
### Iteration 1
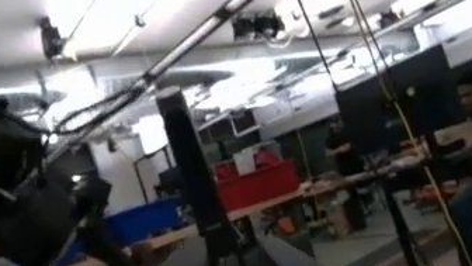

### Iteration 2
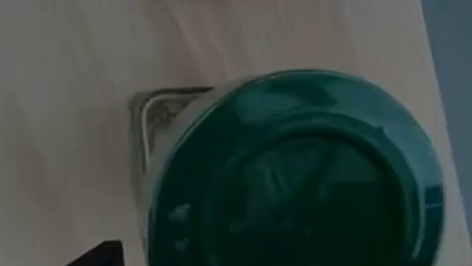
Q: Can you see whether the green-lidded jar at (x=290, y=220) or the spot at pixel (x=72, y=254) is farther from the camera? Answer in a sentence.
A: The spot at pixel (x=72, y=254) is further away.
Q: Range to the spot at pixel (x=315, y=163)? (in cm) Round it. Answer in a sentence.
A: The camera is 7 centimetres from the spot at pixel (x=315, y=163).
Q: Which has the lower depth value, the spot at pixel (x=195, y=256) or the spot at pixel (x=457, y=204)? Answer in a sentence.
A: Pretty sure it's the spot at pixel (x=195, y=256).
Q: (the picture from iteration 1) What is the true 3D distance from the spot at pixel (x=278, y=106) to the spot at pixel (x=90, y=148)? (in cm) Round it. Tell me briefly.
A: Straight line: 217 centimetres.
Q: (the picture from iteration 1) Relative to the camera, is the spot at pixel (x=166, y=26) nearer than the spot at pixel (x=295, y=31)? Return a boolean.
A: true
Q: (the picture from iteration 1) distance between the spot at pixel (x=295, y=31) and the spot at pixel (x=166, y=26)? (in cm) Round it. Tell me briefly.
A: 170 centimetres or so.
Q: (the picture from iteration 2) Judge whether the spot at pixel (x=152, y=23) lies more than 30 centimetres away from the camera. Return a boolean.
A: false
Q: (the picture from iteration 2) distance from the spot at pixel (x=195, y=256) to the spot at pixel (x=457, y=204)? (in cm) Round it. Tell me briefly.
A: About 16 centimetres.
